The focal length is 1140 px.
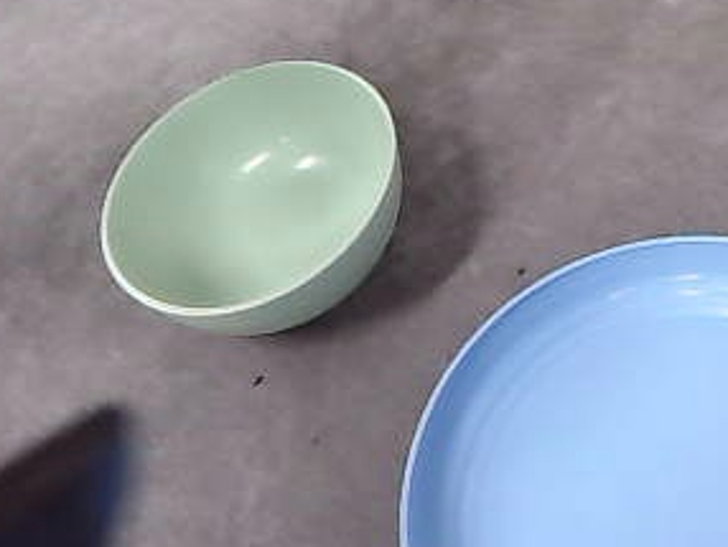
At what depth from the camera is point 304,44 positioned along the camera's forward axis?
61.9cm

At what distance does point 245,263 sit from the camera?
21.48 inches

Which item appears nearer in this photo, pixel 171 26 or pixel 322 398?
pixel 322 398

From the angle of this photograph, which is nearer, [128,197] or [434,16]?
[128,197]

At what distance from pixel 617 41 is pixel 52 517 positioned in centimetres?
47.7

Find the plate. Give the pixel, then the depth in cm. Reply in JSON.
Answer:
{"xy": [696, 499], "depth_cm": 40.4}

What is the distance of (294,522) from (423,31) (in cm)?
26.3

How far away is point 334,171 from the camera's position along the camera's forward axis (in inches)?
21.65

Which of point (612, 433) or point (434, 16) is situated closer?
point (612, 433)

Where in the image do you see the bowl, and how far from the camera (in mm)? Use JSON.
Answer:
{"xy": [255, 194], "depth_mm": 569}

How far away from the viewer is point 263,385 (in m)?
0.502

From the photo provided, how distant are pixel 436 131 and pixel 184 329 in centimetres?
14.9

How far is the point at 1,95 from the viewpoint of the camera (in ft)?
2.234

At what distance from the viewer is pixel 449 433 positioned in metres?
0.436

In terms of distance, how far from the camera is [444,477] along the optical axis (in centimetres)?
43.2

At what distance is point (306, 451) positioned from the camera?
0.477m

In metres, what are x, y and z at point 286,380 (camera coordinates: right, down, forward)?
(-0.032, 0.045, 0.499)

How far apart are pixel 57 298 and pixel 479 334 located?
0.767ft

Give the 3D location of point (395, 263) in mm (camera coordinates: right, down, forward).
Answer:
(14, -5, 513)
